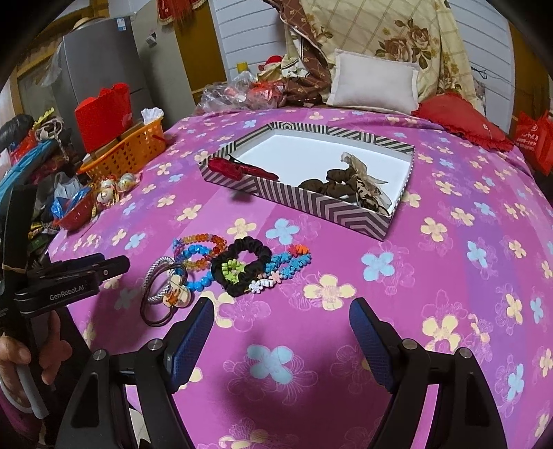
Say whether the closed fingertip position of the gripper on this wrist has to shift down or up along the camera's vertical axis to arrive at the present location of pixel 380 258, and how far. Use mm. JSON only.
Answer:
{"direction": "up", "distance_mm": 23}

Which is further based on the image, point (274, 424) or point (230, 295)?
point (230, 295)

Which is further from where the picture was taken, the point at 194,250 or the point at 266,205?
the point at 266,205

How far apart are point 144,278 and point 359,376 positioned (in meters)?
0.257

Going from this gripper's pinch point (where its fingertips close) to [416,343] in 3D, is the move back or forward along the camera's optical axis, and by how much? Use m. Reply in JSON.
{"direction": "back", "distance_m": 0.061}

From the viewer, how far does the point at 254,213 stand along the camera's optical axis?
0.285 metres

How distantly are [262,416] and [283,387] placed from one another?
0.030m

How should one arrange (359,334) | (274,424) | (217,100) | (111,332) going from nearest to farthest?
(359,334) < (274,424) < (111,332) < (217,100)

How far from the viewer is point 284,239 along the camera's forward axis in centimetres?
24.5

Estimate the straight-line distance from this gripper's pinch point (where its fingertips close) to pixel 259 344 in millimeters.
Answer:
64

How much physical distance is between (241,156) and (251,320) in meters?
0.346

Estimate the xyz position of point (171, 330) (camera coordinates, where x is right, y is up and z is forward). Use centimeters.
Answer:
(-4.9, -3.9, 8.3)

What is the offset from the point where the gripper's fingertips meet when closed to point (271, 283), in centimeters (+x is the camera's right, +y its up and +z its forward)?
(-0.7, 0.1, 7.0)

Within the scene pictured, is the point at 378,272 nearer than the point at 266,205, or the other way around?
the point at 378,272

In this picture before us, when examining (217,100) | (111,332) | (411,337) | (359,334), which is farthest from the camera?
(217,100)

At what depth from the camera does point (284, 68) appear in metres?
0.792

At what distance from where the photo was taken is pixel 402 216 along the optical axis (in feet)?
0.786

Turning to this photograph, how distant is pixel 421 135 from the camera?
1.386 ft

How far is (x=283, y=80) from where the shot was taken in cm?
81.2

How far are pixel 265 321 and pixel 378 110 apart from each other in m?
0.912

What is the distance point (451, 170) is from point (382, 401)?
0.420m

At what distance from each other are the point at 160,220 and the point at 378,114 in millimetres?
688

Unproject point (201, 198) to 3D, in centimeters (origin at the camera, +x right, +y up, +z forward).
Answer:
(-12.9, 7.9, 33.6)

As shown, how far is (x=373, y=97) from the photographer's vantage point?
66.7cm

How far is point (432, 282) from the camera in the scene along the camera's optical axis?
173 millimetres

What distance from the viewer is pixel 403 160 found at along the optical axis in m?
0.324

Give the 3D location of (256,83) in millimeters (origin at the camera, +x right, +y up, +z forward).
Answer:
(-110, 814, 841)
